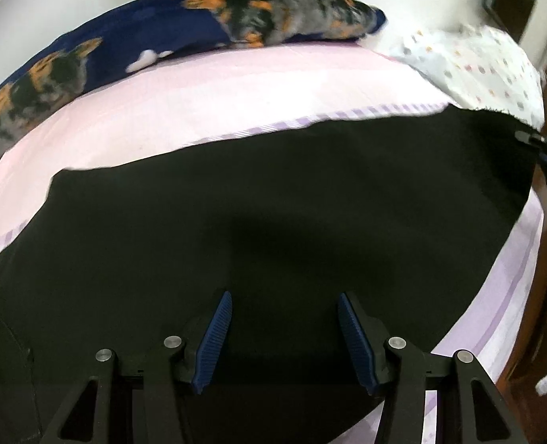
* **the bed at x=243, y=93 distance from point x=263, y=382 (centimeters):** 27.2
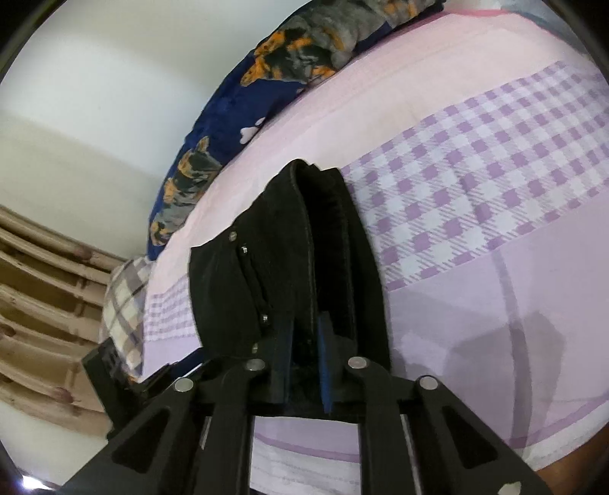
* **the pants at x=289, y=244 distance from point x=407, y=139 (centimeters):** 15.1
